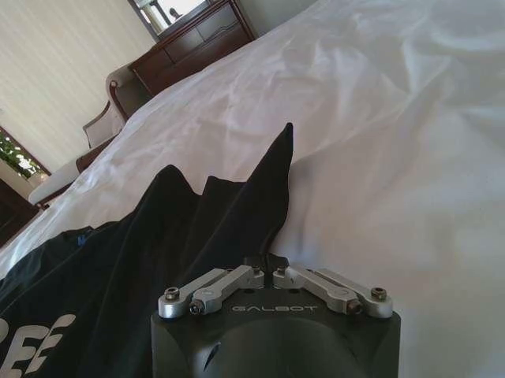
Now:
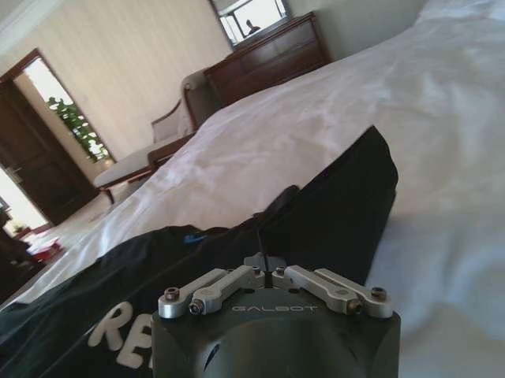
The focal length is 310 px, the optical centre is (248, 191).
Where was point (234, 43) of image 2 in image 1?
[158, 33]
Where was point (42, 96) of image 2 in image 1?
out of view
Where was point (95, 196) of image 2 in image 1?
[34, 214]
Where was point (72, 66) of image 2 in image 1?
out of view
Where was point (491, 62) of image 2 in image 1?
[369, 25]
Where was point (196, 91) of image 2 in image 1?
[123, 88]
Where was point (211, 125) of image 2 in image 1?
[134, 121]
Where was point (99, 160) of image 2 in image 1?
[32, 175]
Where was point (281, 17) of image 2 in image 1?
[201, 2]
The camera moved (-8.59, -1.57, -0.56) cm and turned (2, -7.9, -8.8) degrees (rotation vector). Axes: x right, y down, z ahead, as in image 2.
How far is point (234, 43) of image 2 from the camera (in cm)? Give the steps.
Same point in image 1: (158, 33)
Lens distortion: small
Corrected for the turn = (158, 33) rotated by (-2, 7.9, 8.8) degrees = (227, 42)
Shift in x = 227 − 234 = -7 px, too small to triangulate
Depth by eye ≈ 326.0 cm
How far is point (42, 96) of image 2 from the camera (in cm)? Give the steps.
Same point in image 1: out of view, so can't triangulate
Depth by eye ≈ 449.4 cm
